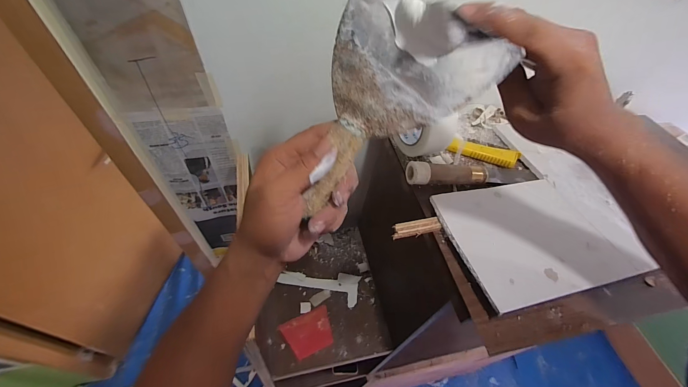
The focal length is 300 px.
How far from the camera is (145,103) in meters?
0.479

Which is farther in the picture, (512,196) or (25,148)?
(25,148)

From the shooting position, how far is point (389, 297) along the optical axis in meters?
0.721

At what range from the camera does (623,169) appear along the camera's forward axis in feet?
0.833

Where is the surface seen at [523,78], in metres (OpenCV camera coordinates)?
(0.153, -0.098, 0.255)

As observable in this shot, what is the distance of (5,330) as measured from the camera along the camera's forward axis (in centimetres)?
120.4

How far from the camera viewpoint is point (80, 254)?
59.78 inches

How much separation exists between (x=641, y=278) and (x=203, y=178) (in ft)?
2.465

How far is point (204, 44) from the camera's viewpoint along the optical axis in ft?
1.422

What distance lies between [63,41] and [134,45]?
0.081 metres

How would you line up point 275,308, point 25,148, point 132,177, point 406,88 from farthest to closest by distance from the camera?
point 25,148 > point 275,308 > point 132,177 > point 406,88

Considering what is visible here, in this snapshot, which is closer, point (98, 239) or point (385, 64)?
point (385, 64)

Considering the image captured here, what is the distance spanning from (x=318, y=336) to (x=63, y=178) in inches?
58.44

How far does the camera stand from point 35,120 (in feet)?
3.922

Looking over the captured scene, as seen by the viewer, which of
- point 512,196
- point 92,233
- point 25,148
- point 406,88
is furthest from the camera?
point 92,233

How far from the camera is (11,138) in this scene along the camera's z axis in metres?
1.134

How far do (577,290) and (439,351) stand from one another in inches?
26.88

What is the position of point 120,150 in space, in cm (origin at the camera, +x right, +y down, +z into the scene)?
(-40.0, -7.6, 53.7)

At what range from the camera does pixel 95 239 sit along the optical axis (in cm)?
160.0

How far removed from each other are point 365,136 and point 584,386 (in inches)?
94.24

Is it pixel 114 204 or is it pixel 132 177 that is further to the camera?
pixel 114 204

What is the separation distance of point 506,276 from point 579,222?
170 mm

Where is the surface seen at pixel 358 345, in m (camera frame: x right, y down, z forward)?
(0.032, 0.333, 0.659)
